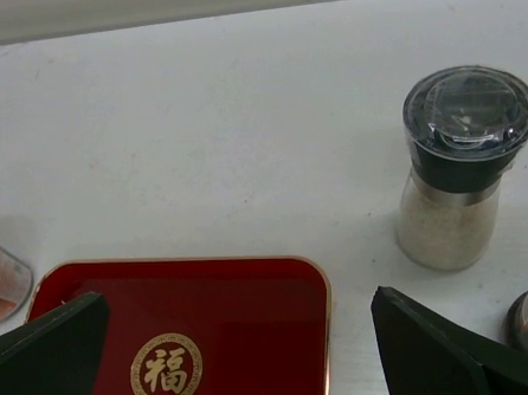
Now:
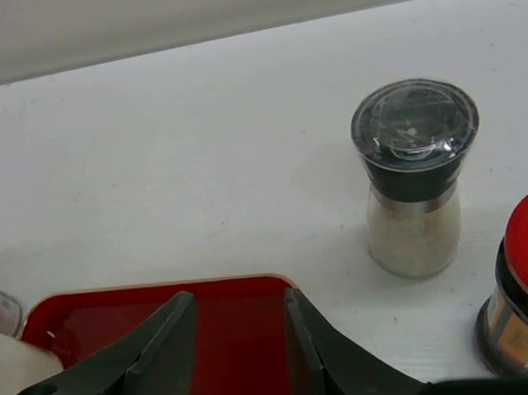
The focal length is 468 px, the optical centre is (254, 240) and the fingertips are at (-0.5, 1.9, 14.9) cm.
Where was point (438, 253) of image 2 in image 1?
[470, 247]
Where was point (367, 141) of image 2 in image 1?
[420, 126]
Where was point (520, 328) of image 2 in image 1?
out of view
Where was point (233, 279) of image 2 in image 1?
[254, 259]
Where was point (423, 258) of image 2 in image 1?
[454, 251]
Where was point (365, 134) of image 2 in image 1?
[417, 118]
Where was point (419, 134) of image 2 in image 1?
[475, 123]
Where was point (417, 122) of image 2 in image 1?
[473, 110]
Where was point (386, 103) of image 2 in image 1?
[442, 88]
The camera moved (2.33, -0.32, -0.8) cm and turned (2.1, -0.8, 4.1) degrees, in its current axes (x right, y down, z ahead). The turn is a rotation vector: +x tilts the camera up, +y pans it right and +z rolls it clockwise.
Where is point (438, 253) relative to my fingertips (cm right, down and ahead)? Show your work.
In image 1: (470, 247)
Lens distortion: small
Without the rotation = (470, 247) rotated by (-2.1, 0.8, -4.1) degrees = (479, 248)
Shift in x = 479 − 438 = 41 px
Pixels from centre = 479 − 254 = 225 px
Depth = (focal length × move right − pixels from centre × move ahead) ÷ shift = (468 × 2.33 − 225 × (-0.8)) ÷ 41 = (1090.44 − (-180)) ÷ 41 = 1270.44 ÷ 41 = 31.0 cm
Right of the camera = (x − centre x) × depth ÷ focal length = (438 − 254) × 31.0 ÷ 468 = 12.2 cm
Down from the camera = (y − centre y) × depth ÷ focal length = (253 − 240) × 31.0 ÷ 468 = 0.9 cm
Offset = (right, down, depth) − fingertips = (12.2, 0.9, 31.0) − (-0.5, 1.9, 14.9) = (12.7, -1.0, 16.1) cm
Between the fingers? no
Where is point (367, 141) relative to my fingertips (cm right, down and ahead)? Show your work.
In image 1: (420, 126)
Lens distortion: small
Without the rotation = (420, 126) rotated by (-2.1, 0.8, -4.1) degrees = (418, 132)
Shift in x = 418 − 367 = 51 px
Pixels from centre = 418 − 254 = 164 px
Depth = (focal length × move right − pixels from centre × move ahead) ÷ shift = (468 × 2.33 − 164 × (-0.8)) ÷ 51 = (1090.44 − (-131.2)) ÷ 51 = 1221.64 ÷ 51 = 24.0 cm
Right of the camera = (x − centre x) × depth ÷ focal length = (367 − 254) × 24.0 ÷ 468 = 5.8 cm
Down from the camera = (y − centre y) × depth ÷ focal length = (141 − 240) × 24.0 ÷ 468 = -5.1 cm
Offset = (right, down, depth) − fingertips = (5.8, -5.1, 24.0) − (-0.5, 1.9, 14.9) = (6.3, -7.0, 9.1) cm
Between the fingers? no
